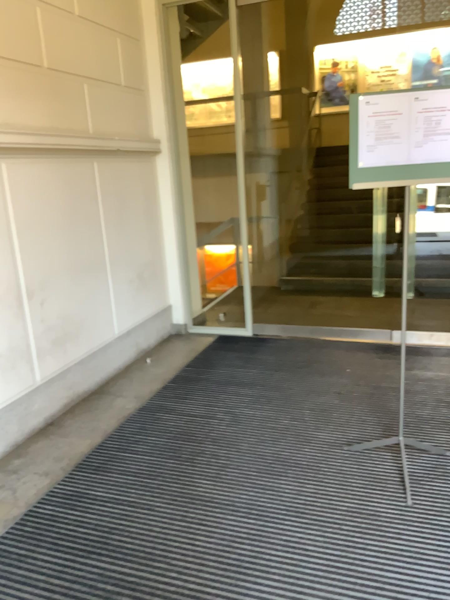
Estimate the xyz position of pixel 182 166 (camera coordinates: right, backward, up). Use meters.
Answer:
(-0.38, -4.69, 1.18)

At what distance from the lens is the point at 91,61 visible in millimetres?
3605

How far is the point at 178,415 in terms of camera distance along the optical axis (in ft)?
10.7

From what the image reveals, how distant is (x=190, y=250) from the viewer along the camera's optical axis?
494cm

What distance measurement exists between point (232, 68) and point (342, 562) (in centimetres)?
378

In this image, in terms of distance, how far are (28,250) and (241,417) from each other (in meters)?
1.66

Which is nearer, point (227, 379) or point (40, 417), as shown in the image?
point (40, 417)

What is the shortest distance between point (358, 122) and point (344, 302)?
2715mm

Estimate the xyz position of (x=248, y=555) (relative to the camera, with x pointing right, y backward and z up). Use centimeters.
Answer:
(10, -204, -106)

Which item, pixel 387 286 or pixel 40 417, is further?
pixel 387 286

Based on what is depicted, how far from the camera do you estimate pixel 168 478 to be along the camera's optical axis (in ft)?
8.49

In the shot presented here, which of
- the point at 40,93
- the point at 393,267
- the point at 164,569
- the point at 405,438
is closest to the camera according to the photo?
the point at 164,569

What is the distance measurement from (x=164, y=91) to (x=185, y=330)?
221 cm

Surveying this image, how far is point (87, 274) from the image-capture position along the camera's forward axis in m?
3.66

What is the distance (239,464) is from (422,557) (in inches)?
39.2

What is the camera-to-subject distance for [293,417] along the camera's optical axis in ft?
10.3

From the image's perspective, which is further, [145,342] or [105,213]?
[145,342]

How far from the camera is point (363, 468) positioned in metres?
2.57

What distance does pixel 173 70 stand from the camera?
4477 millimetres

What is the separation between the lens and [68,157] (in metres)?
3.41

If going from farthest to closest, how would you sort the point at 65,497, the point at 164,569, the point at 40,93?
the point at 40,93 → the point at 65,497 → the point at 164,569

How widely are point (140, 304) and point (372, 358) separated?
2018 millimetres

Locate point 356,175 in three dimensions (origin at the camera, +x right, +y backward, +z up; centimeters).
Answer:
(60, -228, 53)
